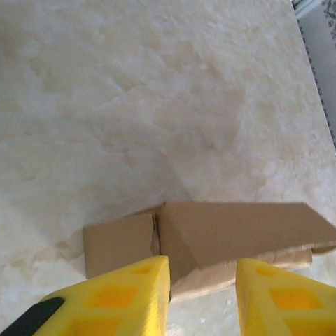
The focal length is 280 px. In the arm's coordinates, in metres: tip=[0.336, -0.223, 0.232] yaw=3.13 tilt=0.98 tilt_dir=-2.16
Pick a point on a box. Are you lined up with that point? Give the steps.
Box: at (220, 234)
Going straight down, the gripper lands at: (56, 263)
Offset right in the picture ≈ 0.049 m
Offset up in the picture ≈ 0.018 m
Picture right, in the arm's axes = (cos(yaw), sin(yaw)) = (cos(3.13), sin(3.13)) = (-1.000, 0.012)
Picture up, in the arm's axes = (-sin(yaw), cos(yaw)) = (-0.012, -1.000)
Move = offset right × picture right + offset up × picture up = 0.049 × (-1.000, 0.012) + 0.018 × (-0.012, -1.000) = (-0.049, -0.017) m
Target = tip + move = (0.336, -0.223) + (-0.049, -0.017) = (0.287, -0.240) m
Distance to move = √((-0.049)² + (-0.017)²) = 0.052 m
Lined up (within 0.02 m)? 0.052 ≥ 0.02, so no
